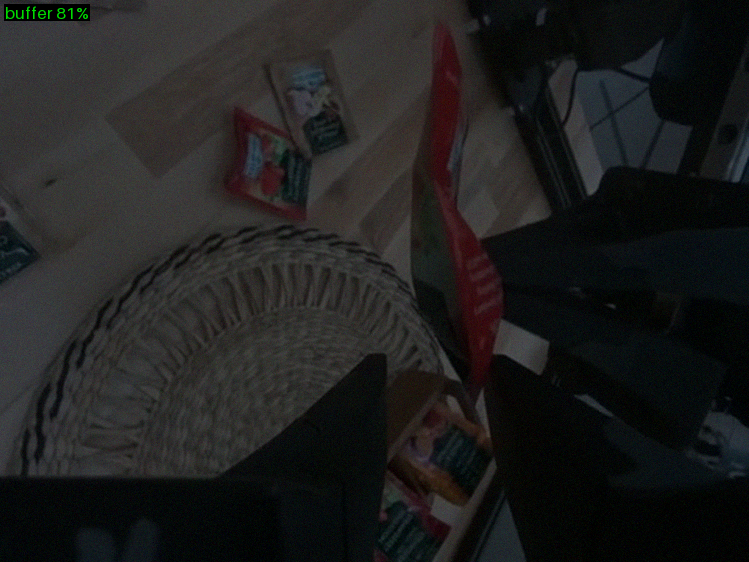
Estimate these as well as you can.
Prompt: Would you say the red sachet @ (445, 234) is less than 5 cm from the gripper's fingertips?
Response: yes

